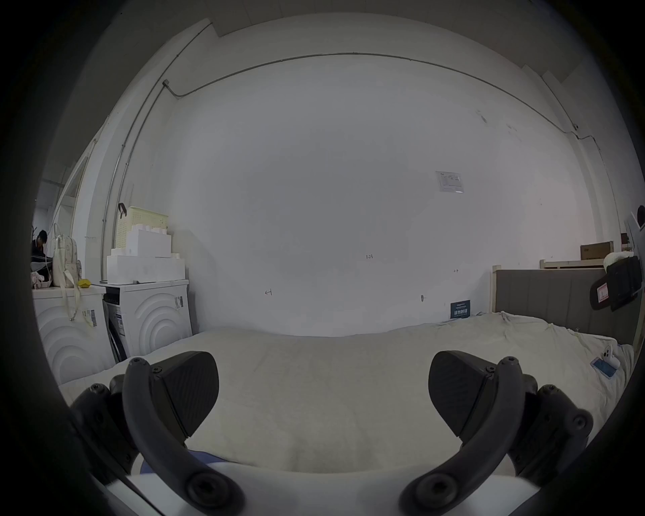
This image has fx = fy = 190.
From the lens, the spot at pixel [334, 320] is about 1135 millimeters away.
The distance between the camera and the spot at pixel [441, 259] comes out to 1105 millimeters.
The camera sees the spot at pixel [250, 348] at a depth of 849 millimeters.
The spot at pixel [407, 205] and the spot at pixel [250, 348] are 1250 millimeters apart.
The estimated depth of the spot at pixel [407, 205] from the camera is 1137 millimeters.
